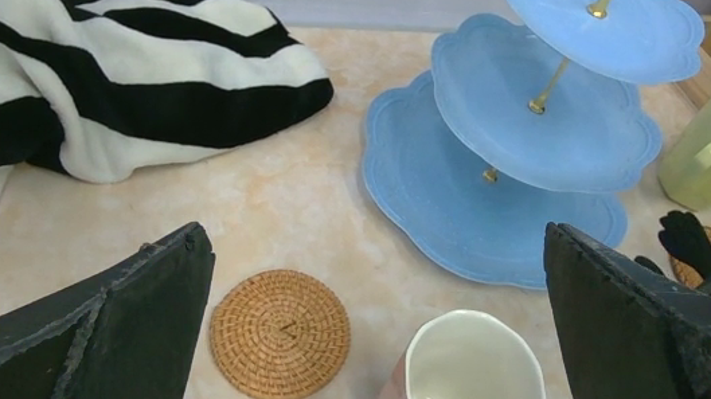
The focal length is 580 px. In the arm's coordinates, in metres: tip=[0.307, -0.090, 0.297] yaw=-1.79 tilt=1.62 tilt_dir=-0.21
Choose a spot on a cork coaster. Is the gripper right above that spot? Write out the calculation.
Cork coaster: pixel (277, 324)
Going straight down, the gripper lands: below the picture
Gap right in the picture ≈ -0.012 m
Gap up in the picture ≈ 0.112 m
Picture right, in the arm's axes = (cos(yaw), sin(yaw)) = (cos(-1.79), sin(-1.79)) = (-0.217, -0.976)
Picture up, in the arm's axes = (-sin(yaw), cos(yaw)) = (0.976, -0.217)
Move = gap right × picture right + gap up × picture up = -0.012 × (-0.217, -0.976) + 0.112 × (0.976, -0.217) = (0.112, -0.013) m
Goal = tip + move = (0.307, -0.090) + (0.112, -0.013) = (0.419, -0.103) m
Distance to move = √(0.112² + (-0.013)²) = 0.113 m
Lined up (within 0.02 m)? 0.113 ≥ 0.02, so no
